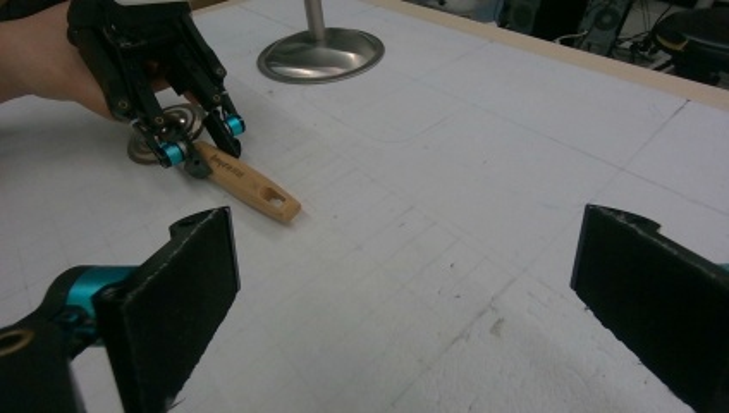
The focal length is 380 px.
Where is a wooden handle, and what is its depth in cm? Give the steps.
Position in the image: (234, 176)
Opposite edges: (235, 194), (252, 169)
Apparent span = √((252 − 235)² + (194 − 169)²) = 30 px
Physical span ≈ 2.1 cm
Distance from the camera = focal length × physical span ÷ apparent span = 380 × 2.1 ÷ 30 = 26.6 cm
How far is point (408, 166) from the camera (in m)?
0.282
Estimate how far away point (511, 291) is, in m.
0.202
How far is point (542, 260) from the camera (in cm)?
21.5
